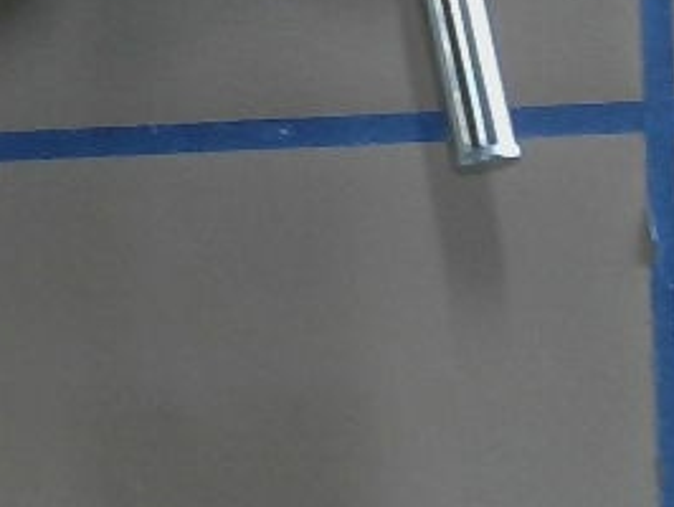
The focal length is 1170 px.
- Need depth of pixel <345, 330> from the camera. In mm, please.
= 376
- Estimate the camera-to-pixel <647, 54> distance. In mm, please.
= 371
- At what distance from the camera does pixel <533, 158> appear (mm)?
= 373
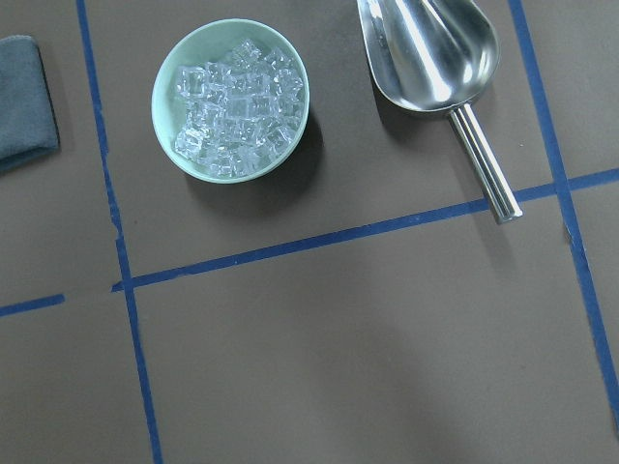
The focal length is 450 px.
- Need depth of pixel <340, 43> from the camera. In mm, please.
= 405
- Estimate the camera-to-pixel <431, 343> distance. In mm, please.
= 381
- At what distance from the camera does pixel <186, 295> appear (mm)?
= 424
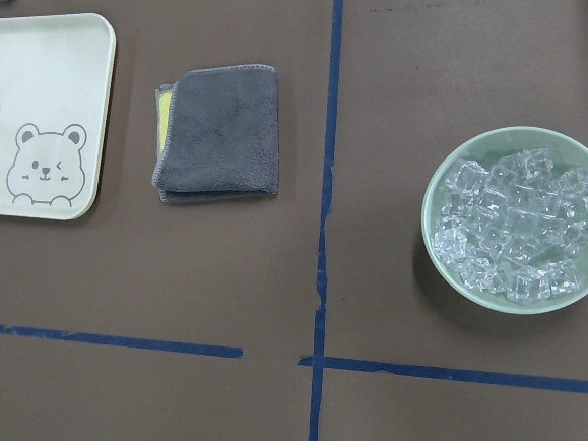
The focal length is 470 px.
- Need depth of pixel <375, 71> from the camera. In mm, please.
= 432
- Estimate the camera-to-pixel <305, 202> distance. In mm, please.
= 437
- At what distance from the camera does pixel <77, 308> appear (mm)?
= 492
